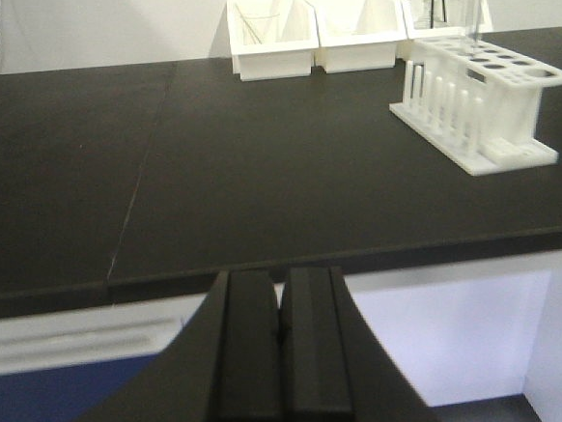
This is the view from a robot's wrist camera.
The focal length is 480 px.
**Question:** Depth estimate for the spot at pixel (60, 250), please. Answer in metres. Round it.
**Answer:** 0.44 m.

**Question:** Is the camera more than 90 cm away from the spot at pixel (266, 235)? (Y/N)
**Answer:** N.

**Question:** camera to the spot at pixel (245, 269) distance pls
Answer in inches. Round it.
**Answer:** 16 in.

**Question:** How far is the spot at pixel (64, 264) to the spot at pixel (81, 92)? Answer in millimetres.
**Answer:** 539 mm.

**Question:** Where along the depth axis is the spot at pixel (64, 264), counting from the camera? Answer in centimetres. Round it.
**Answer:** 42 cm.

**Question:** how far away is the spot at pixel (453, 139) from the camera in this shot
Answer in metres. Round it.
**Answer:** 0.56 m.

